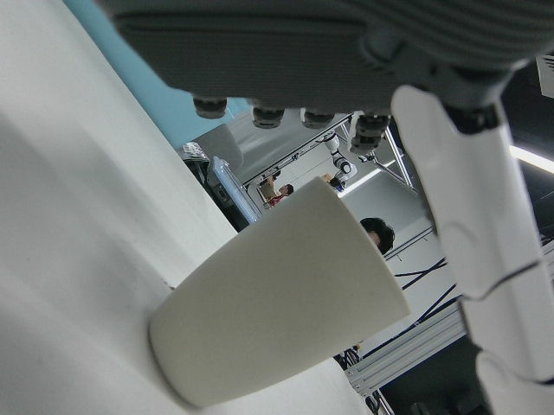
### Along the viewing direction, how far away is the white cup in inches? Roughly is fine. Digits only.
6

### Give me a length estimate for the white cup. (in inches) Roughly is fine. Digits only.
4

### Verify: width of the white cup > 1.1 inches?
yes

